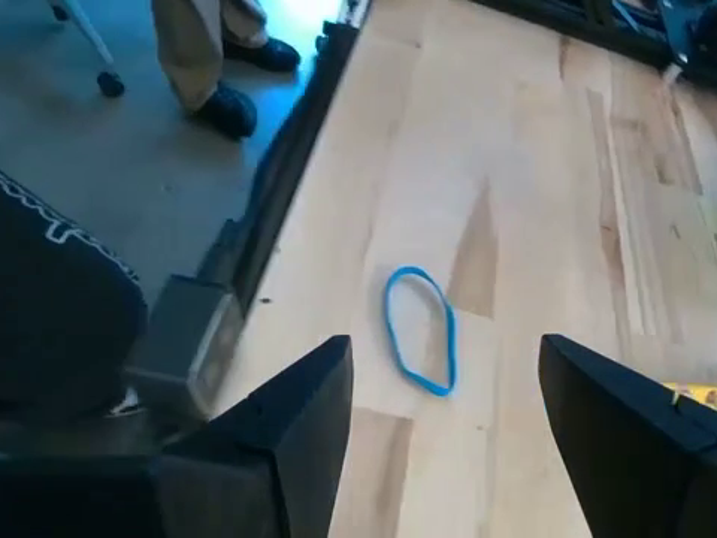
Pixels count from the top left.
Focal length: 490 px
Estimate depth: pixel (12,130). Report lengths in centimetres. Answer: 131.6cm
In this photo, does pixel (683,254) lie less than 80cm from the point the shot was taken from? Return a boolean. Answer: True
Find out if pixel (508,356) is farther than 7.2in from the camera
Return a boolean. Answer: True
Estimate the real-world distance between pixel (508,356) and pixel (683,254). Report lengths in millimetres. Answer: 183mm
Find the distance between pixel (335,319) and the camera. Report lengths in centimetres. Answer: 26.6cm
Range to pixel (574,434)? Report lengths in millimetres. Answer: 84mm
